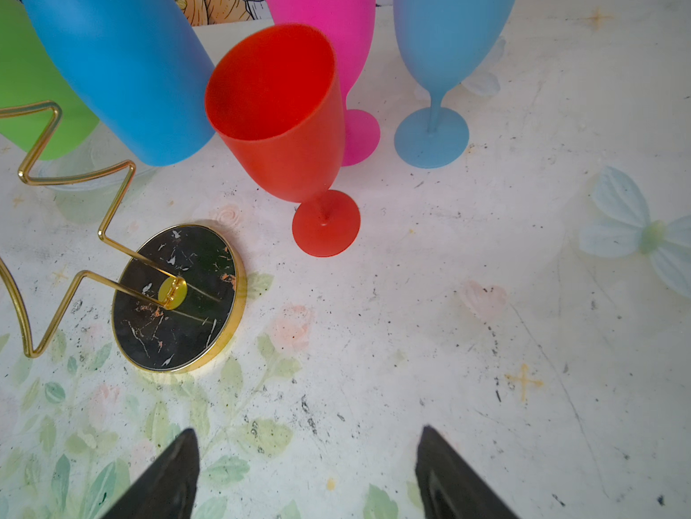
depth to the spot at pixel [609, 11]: 37cm
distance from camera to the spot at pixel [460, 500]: 7cm
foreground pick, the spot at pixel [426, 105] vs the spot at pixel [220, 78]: the spot at pixel [220, 78]
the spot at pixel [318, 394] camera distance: 27cm
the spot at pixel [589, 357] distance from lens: 25cm
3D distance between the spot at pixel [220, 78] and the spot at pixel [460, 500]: 22cm
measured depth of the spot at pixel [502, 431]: 24cm
